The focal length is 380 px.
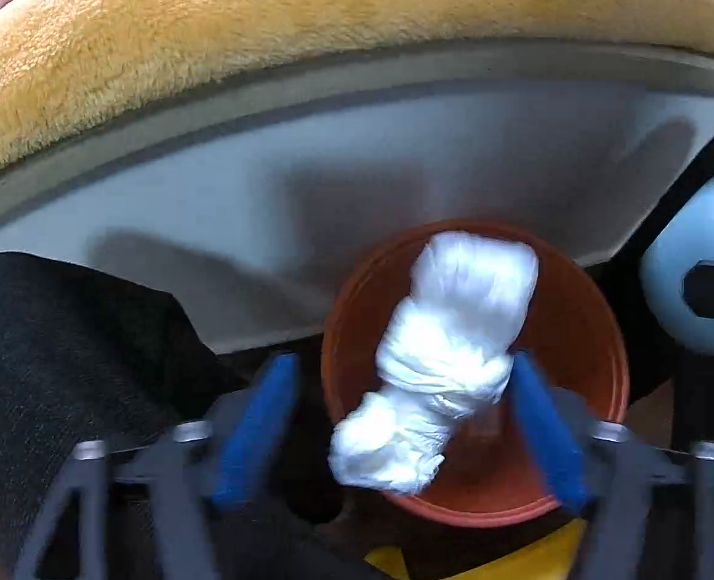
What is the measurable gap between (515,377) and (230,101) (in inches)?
5.61

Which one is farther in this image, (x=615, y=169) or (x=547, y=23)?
(x=615, y=169)

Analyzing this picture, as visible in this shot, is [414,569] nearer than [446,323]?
No

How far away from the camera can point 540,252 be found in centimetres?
29.0

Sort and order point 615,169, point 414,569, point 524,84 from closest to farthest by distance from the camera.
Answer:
1. point 524,84
2. point 615,169
3. point 414,569

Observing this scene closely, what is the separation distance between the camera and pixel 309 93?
0.142 m

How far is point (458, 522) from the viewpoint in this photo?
0.684ft

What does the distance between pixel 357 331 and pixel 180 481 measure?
0.237 m

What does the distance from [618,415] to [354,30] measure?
295 mm

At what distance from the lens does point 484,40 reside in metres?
0.120

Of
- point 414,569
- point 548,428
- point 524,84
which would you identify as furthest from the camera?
point 414,569

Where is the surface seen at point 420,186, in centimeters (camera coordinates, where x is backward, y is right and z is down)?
(-24.9, 4.2, -7.0)

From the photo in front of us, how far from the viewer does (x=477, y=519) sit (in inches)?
8.16

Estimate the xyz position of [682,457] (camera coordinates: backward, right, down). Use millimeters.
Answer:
(-56, 73, 41)

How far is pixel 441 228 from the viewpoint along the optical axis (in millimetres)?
295

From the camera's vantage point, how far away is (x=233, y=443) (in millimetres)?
79

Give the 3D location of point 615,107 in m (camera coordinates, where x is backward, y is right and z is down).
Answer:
(-0.193, 0.175, -0.125)

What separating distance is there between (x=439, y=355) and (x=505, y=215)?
0.247m

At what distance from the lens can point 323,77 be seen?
131 mm

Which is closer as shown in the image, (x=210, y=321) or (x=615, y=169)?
(x=615, y=169)

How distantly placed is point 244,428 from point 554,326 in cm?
32.3

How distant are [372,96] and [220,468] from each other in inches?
6.77

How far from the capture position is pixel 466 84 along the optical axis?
17.0cm
